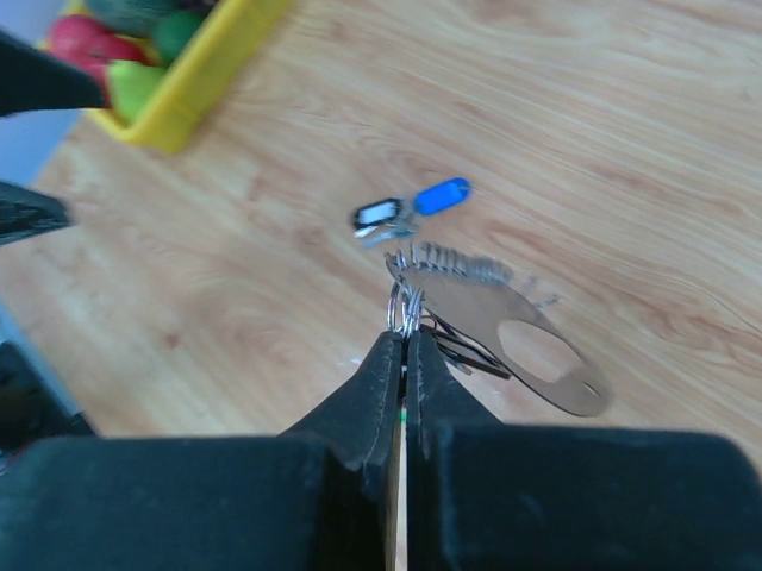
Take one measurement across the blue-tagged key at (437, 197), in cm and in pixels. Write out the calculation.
Real size ≈ 4.9 cm
Opposite edges: (414, 207), (469, 185)
Size in the image = √((469 - 414)² + (207 - 185)²) = 59 px
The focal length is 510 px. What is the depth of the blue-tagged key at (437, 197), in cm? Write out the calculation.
Distance from the camera = focal length × real size / size in the image = 510 × 4.9 / 59 = 42.4 cm
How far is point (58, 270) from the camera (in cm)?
57.8
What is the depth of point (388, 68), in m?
0.487
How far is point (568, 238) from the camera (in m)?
0.381
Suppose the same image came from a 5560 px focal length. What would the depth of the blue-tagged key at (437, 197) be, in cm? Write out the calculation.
Distance from the camera = focal length × real size / size in the image = 5560 × 4.9 / 59 = 461.8 cm
